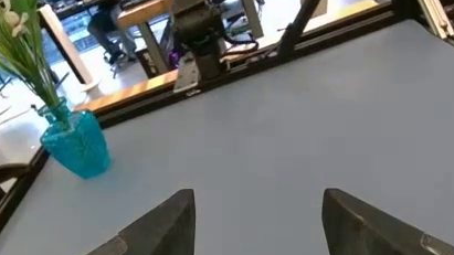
**Would a ruler show the teal vase as wider than 8 inches? Return a boolean.**
False

**The length of the teal vase is what? [inches] Roughly is fine. Reply in plain English.**
The true length of the teal vase, not its pixel size, is 5 inches.

**What's the straight distance from the table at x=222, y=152 over to the teal vase at x=77, y=146? [inches] Roughly is fine. Reply in plain English.**
Going straight from the table to the teal vase covers 9 inches.

